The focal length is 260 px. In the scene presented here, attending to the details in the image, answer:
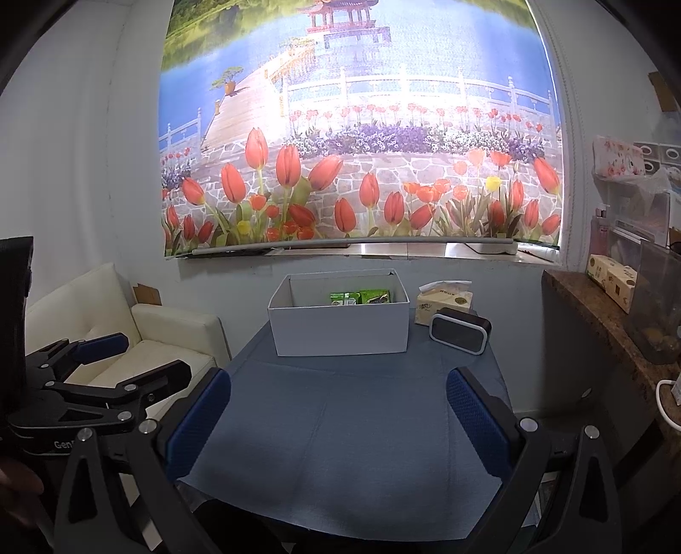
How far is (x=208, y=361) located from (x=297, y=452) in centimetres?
80.0

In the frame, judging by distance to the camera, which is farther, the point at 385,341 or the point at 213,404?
the point at 385,341

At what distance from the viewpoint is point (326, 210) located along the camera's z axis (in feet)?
2.406

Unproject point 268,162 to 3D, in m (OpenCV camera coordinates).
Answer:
(-0.202, -0.391, 0.691)

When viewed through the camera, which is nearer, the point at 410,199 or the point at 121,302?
the point at 410,199

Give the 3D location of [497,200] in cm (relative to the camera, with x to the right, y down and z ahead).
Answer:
(47.7, -27.6, 63.3)

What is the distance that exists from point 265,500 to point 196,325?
86.9cm

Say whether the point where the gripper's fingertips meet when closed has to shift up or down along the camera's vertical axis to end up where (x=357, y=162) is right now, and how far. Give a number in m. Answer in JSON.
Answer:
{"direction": "up", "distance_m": 0.398}

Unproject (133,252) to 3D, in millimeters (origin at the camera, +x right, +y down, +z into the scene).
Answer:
(-1049, -214, 1043)

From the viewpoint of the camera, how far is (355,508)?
0.245 m

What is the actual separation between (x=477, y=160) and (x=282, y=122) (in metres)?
0.568

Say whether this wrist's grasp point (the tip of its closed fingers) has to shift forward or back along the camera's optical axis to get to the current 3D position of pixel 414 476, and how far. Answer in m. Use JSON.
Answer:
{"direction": "forward", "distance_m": 0.150}

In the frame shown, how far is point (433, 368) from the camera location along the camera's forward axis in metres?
0.480

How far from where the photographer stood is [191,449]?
0.227 feet

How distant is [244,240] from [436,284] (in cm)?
60.3

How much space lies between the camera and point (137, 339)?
1.108 meters

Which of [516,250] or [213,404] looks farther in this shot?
[516,250]

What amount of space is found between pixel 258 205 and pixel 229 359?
0.720m

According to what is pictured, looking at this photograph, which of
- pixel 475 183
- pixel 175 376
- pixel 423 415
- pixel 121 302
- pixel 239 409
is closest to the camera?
pixel 175 376

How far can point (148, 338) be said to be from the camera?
112.2 centimetres

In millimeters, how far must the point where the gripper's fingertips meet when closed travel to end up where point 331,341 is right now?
410

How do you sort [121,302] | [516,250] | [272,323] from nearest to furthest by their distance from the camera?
1. [272,323]
2. [516,250]
3. [121,302]

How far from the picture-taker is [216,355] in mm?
1020

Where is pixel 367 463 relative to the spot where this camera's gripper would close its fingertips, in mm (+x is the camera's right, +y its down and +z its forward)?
(43, 199, 180)

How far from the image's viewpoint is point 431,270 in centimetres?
74.7

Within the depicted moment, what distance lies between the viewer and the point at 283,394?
0.448m

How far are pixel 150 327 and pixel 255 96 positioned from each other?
1.142 metres
